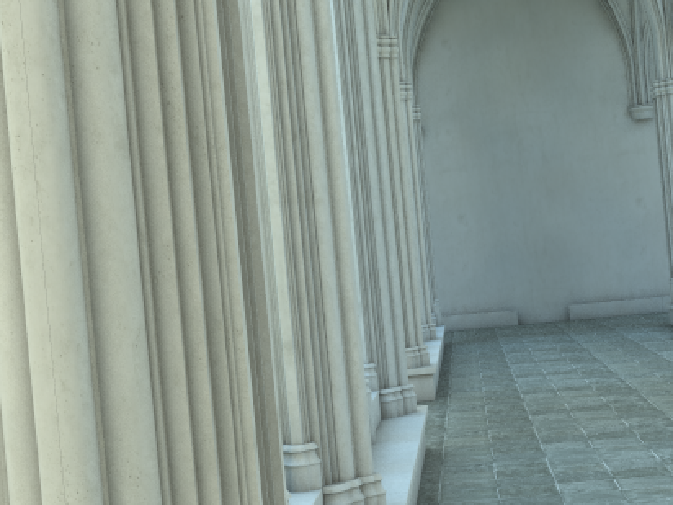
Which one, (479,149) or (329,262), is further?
(479,149)

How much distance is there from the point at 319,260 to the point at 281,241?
262mm

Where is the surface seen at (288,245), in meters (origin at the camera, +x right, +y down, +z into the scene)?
(-0.23, -0.03, 6.80)

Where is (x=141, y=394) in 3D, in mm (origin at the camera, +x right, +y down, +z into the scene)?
(-413, 300, 3060)

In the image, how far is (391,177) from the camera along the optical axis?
52.9 feet

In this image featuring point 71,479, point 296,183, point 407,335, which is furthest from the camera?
point 407,335

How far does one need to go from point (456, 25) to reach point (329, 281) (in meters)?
22.5

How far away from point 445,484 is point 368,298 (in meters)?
1.86

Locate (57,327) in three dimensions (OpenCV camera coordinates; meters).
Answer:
(-0.57, 0.15, 2.96)

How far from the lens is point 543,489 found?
960cm

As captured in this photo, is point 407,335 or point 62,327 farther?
point 407,335

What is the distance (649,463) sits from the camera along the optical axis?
10.3 metres

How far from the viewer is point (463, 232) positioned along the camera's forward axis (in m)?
28.8

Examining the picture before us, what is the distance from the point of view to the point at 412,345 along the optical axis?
52.9 ft

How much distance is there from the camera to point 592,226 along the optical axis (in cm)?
2857

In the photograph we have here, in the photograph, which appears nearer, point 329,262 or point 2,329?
point 2,329

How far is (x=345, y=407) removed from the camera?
6972 mm

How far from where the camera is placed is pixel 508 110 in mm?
28692

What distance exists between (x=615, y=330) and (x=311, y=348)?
59.4 ft

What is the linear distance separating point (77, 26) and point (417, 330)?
13.3 m

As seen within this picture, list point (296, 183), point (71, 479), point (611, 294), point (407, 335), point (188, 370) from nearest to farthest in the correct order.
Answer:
point (71, 479)
point (188, 370)
point (296, 183)
point (407, 335)
point (611, 294)

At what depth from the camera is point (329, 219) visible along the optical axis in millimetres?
6982

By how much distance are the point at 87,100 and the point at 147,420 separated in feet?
2.26
